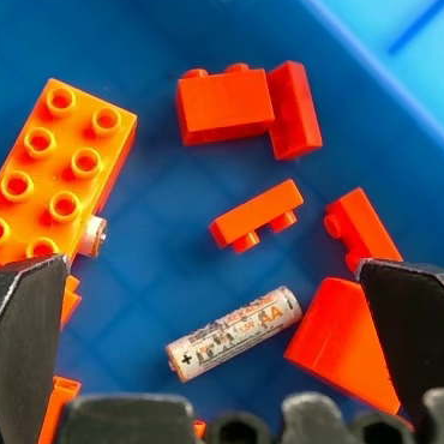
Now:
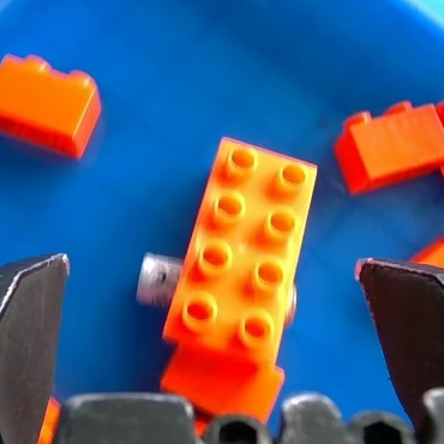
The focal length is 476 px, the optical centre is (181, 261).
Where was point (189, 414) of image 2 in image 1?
on the gripper
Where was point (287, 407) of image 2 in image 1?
on the gripper
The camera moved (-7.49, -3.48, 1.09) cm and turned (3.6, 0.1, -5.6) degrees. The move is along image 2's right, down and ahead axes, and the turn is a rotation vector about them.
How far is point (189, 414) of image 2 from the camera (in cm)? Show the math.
Match in image 1: it moves with the camera, so can't triangulate
Depth by eye ~ 5.3 cm
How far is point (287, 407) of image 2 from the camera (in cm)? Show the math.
Match in image 1: it moves with the camera, so can't triangulate
Depth by eye ~ 5.7 cm
